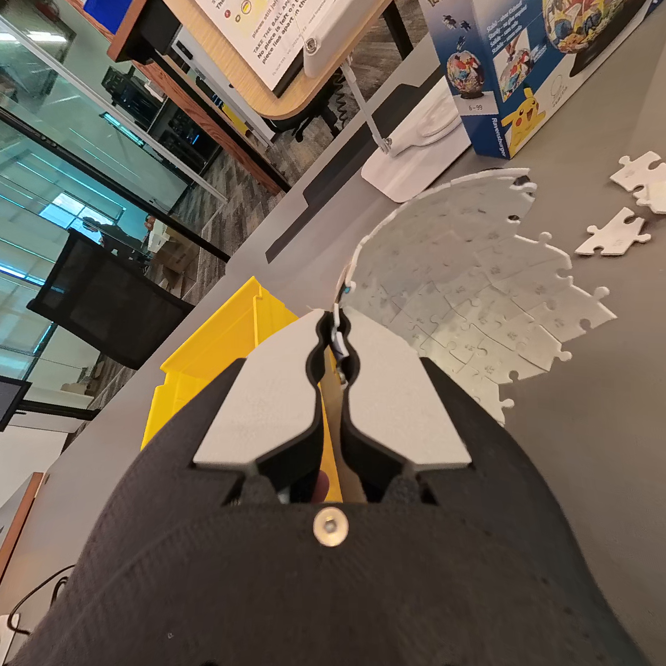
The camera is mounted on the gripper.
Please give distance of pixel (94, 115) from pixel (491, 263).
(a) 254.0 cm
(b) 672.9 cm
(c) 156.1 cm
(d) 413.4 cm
(b) 672.9 cm
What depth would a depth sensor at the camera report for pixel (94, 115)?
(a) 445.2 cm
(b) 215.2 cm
(a) 445.2 cm
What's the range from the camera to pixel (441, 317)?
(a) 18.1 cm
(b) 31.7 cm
(a) 18.1 cm
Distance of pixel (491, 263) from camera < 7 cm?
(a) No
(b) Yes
(a) No
